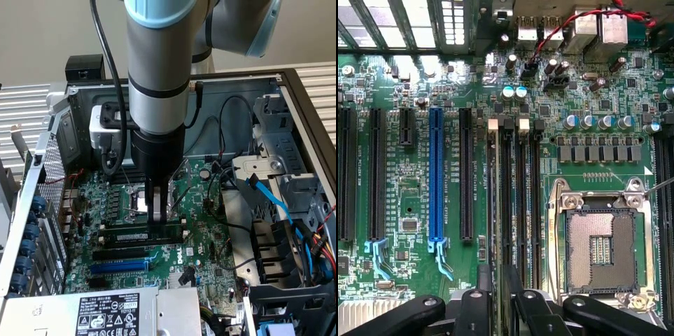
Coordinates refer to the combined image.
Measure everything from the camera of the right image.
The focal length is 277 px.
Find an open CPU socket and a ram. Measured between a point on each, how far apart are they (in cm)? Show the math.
Open CPU socket: at (603, 245), depth ≈ 19.6 cm
Ram: at (497, 211), depth ≈ 19.2 cm
Gap in the image plane ≈ 8.0 cm
Depth gap = 19.6 - 19.2 = 0.4 cm
Straight-line distance = sqrt(gap in the image plane^2 + depth gap^2) = sqrt(8.0^2 + 0.4^2) = 8.0 cm
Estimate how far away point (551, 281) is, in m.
0.19
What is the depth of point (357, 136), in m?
0.20
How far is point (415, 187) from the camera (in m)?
0.20
